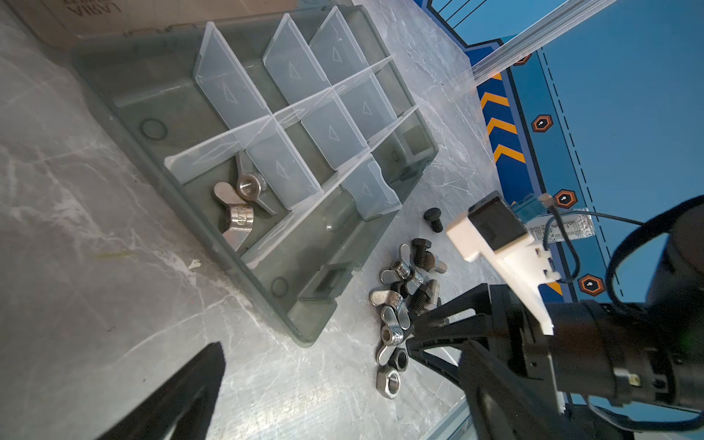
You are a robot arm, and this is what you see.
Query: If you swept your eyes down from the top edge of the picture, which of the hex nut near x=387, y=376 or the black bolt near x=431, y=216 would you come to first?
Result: The black bolt
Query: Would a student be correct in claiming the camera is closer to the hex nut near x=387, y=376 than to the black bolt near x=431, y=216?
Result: Yes
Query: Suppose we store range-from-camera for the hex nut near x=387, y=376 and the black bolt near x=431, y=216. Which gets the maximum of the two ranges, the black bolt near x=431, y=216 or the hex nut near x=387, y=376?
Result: The black bolt
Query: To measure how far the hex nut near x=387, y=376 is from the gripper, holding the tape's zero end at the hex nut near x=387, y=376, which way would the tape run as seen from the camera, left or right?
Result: Left
